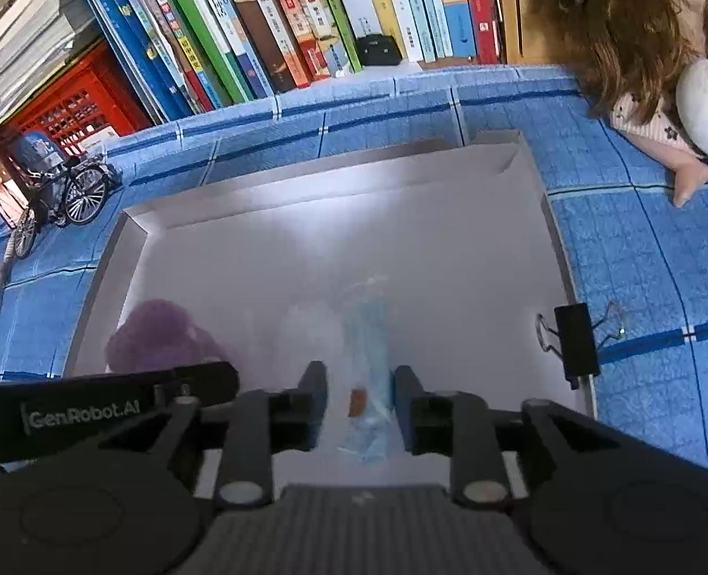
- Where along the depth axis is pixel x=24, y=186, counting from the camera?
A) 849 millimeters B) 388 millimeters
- B)
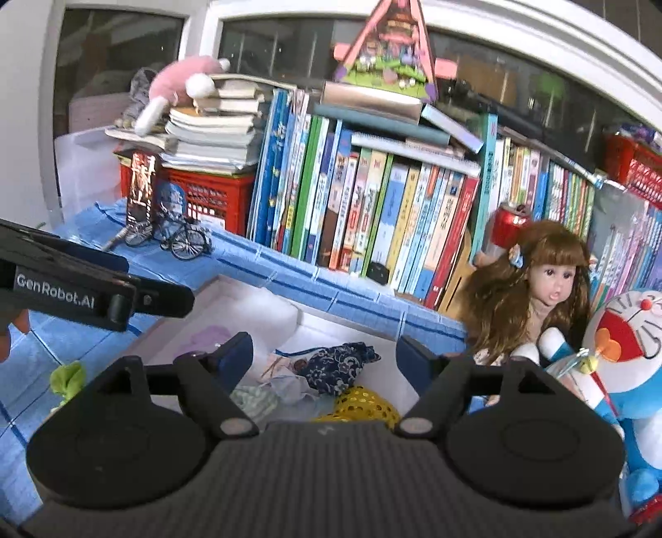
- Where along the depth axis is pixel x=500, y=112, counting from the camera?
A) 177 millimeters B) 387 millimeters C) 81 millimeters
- B)
